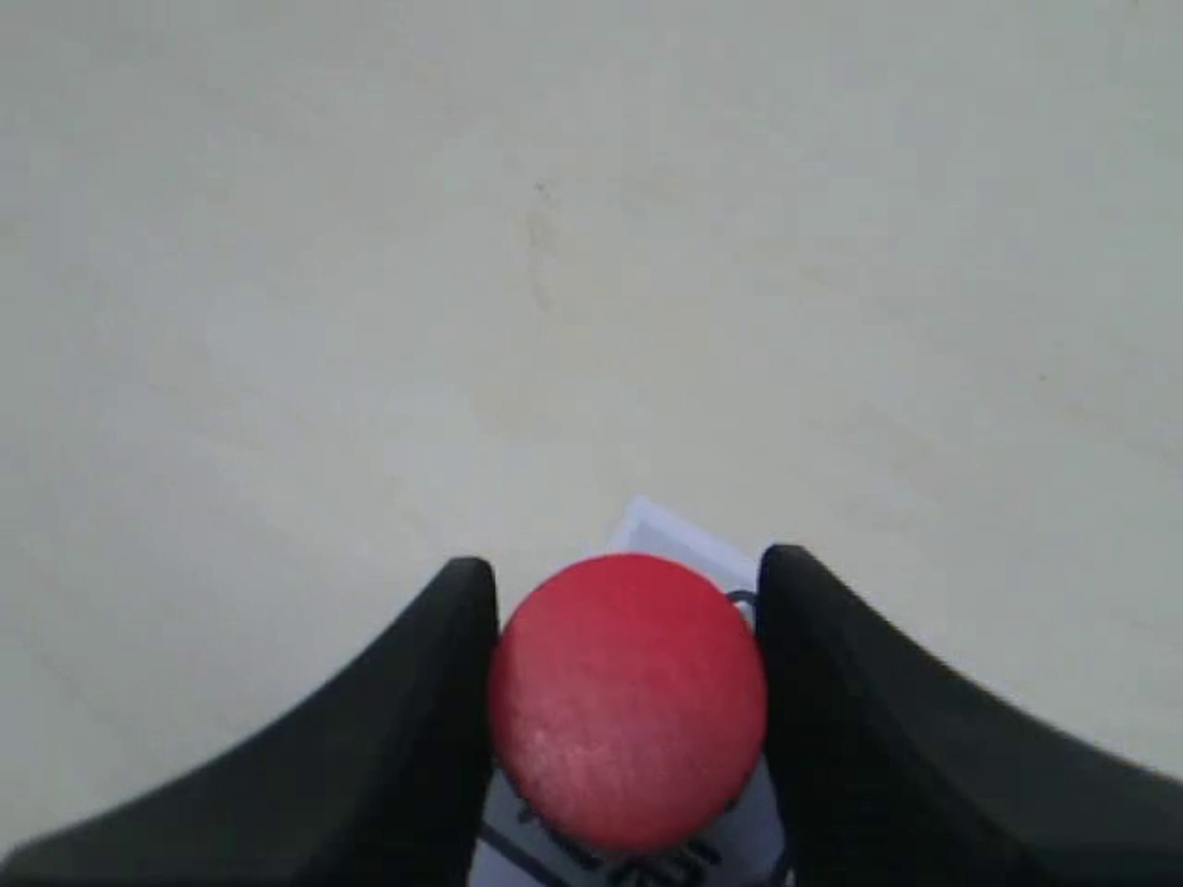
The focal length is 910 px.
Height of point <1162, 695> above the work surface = 0.0 centimetres.
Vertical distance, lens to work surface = 18.2 centimetres.
